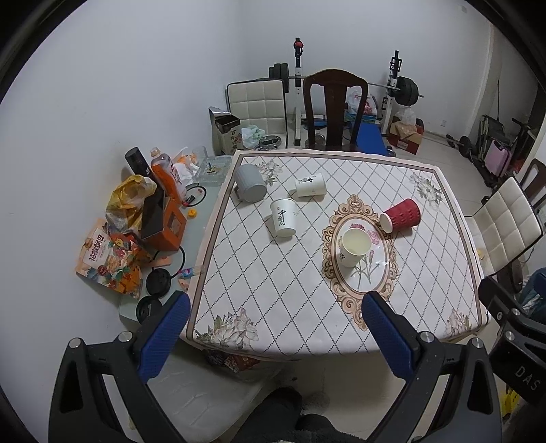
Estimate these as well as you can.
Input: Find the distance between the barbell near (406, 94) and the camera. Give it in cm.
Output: Roughly 146.1 centimeters from the viewpoint.
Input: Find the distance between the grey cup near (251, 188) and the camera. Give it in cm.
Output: Roughly 62.7 centimeters from the viewpoint.
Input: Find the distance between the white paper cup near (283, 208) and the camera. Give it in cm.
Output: Roughly 57.4 centimeters from the viewpoint.
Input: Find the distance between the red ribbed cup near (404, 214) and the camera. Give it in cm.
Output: Roughly 52.2 centimeters from the viewpoint.
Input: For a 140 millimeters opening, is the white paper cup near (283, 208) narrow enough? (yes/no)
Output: yes
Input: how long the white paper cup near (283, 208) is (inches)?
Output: About 4.2 inches.
